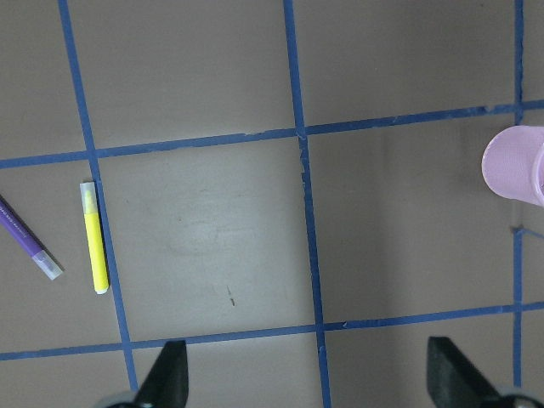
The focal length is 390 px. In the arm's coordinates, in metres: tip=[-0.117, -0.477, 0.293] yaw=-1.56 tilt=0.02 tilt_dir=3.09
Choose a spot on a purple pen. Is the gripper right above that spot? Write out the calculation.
Purple pen: at (14, 225)
Spot straight below the gripper: (287, 219)
Gap right in the image ≈ -0.318 m
Gap up in the image ≈ 0.001 m
Image right, in the arm's axes = (cos(yaw), sin(yaw)) = (cos(-1.56), sin(-1.56)) = (0.011, -1.000)
Image up, in the arm's axes = (-sin(yaw), cos(yaw)) = (1.000, 0.011)
Move = gap right × image right + gap up × image up = -0.318 × (0.011, -1.000) + 0.001 × (1.000, 0.011) = (-0.002, 0.318) m
New position = tip + move = (-0.117, -0.477) + (-0.002, 0.318) = (-0.119, -0.159) m
Distance to move = √((-0.002)² + 0.318²) = 0.318 m
Lined up (within 0.02 m)? 0.318 ≥ 0.02, so no
